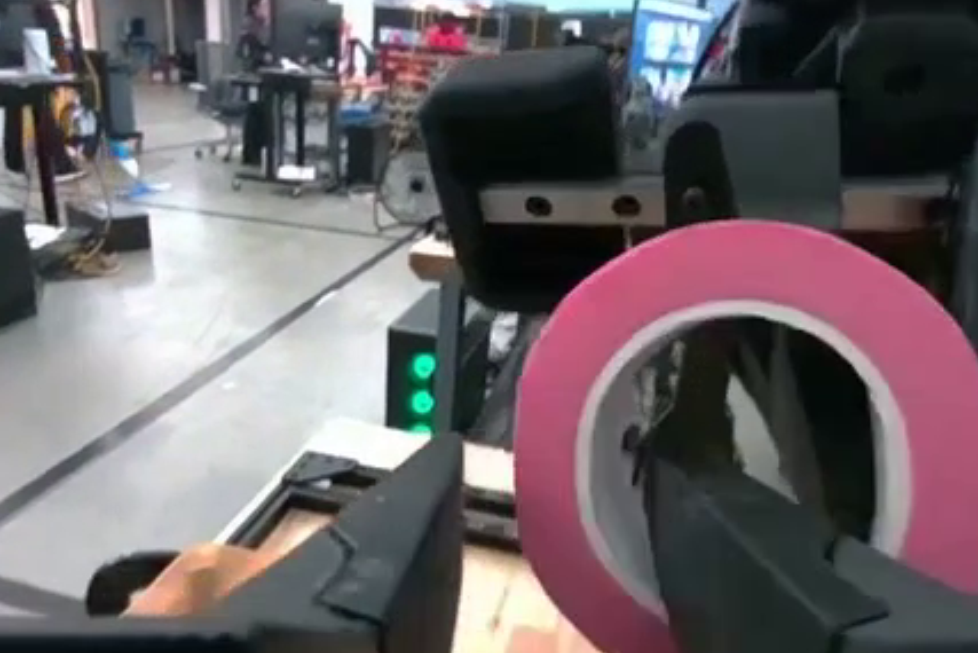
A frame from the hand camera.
How long is a straight line from the fingertips to the pink tape roll at (777, 271) (cm)?
about 4.4 cm
